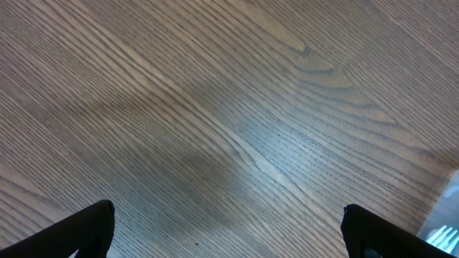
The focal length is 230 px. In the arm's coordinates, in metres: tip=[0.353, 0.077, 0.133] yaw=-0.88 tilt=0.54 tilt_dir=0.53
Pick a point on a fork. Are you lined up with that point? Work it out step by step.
Fork: at (440, 240)
Going straight down, the gripper lands at: (215, 173)
Gap right in the picture ≈ 0.246 m
Gap up in the picture ≈ -0.073 m
Picture right, in the arm's axes = (cos(yaw), sin(yaw)) = (cos(-0.88), sin(-0.88)) = (0.637, -0.771)
Picture up, in the arm's axes = (-sin(yaw), cos(yaw)) = (0.771, 0.637)
Move = gap right * picture right + gap up * picture up = 0.246 * (0.637, -0.771) + (-0.073) * (0.771, 0.637) = (0.100, -0.236) m
Target = tip + move = (0.353, 0.077) + (0.100, -0.236) = (0.453, -0.159) m
Distance to move = sqrt(0.100^2 + (-0.236)^2) = 0.256 m
Lined up (within 0.02 m)? 0.256 >= 0.02, so no
